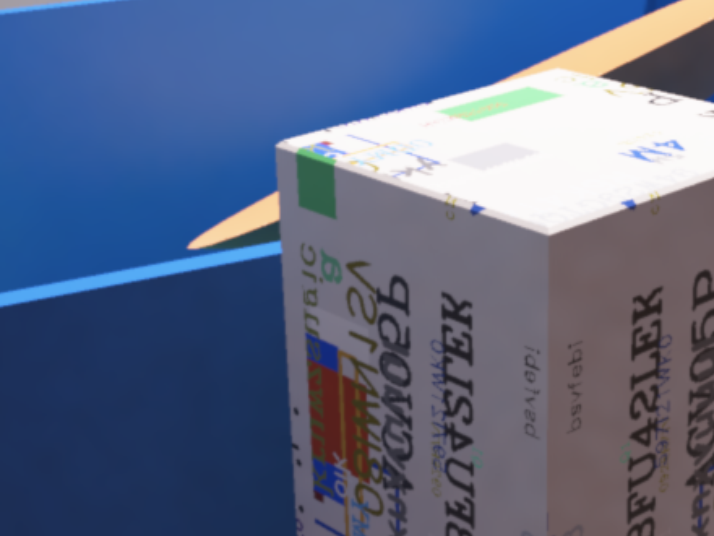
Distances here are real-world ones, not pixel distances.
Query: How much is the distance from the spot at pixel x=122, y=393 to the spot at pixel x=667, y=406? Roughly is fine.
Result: around 4 inches
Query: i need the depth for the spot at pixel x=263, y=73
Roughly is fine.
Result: around 23 inches
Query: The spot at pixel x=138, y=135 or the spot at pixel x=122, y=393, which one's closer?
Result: the spot at pixel x=122, y=393
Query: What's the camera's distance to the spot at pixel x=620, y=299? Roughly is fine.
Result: around 10 inches
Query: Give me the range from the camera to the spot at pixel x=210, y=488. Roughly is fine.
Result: around 13 inches
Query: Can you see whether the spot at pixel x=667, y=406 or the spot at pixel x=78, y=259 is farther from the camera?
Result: the spot at pixel x=78, y=259
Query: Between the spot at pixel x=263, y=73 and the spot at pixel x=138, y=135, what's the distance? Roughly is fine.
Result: around 2 inches
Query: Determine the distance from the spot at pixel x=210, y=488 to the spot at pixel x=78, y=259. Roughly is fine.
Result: around 10 inches
